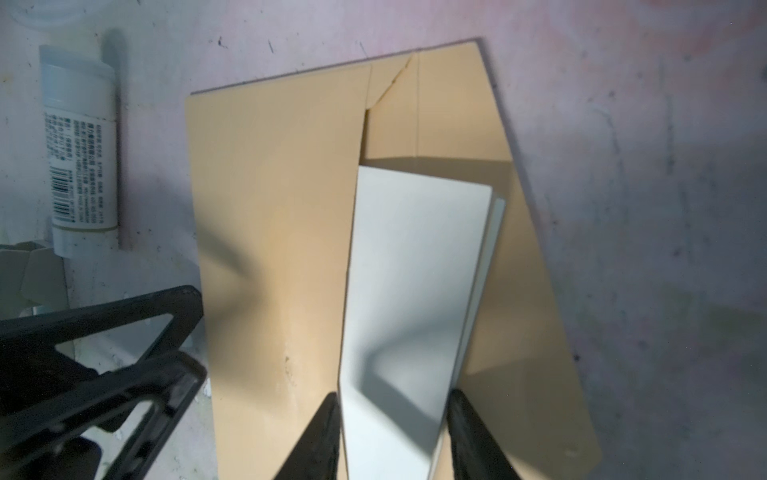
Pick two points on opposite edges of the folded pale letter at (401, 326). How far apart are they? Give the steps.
Real size ≈ 4.7 cm
Edges: (344, 321), (470, 334)
Size in pixels = √((470 − 344)² + (334 − 321)²) = 127 px
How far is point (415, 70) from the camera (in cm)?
8.7
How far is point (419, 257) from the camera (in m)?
0.09
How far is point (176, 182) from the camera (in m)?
0.14
